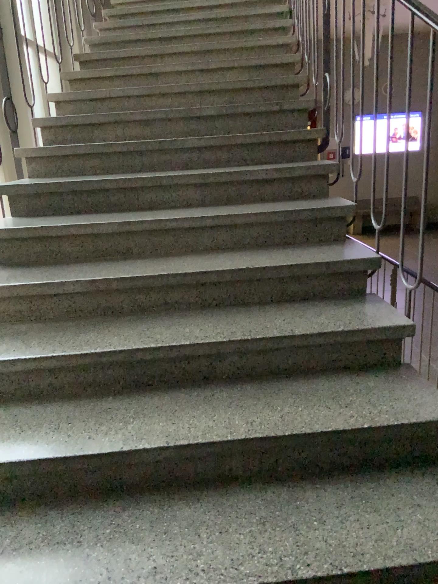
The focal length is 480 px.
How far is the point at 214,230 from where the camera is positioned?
207cm

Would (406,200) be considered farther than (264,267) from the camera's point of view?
No

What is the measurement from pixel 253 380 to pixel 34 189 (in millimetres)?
1437

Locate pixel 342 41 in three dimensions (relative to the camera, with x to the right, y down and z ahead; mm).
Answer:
(538, -1059, 2092)

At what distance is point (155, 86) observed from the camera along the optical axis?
122 inches

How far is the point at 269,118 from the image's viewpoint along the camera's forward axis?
2.73m

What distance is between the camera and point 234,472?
1.35 meters

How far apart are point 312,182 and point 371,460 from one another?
139 cm

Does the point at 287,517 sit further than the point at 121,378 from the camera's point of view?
No

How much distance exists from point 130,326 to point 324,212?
3.19 ft

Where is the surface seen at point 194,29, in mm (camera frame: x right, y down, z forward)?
(-193, -2050, 3871)

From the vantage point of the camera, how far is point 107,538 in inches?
46.5

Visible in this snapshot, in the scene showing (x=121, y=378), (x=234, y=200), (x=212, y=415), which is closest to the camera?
(x=212, y=415)

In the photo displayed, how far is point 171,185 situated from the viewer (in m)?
2.35

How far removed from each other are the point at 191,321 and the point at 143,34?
3.09m

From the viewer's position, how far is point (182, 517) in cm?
122

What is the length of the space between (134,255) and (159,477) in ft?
3.19

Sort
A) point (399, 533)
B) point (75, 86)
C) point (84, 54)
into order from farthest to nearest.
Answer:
point (84, 54)
point (75, 86)
point (399, 533)

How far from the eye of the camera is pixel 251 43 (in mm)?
3523

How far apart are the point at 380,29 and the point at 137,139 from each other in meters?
1.42

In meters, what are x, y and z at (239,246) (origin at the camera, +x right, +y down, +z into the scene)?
(0.09, -0.17, 2.06)

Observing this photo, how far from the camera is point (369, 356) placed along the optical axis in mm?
1619

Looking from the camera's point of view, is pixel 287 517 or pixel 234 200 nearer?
pixel 287 517
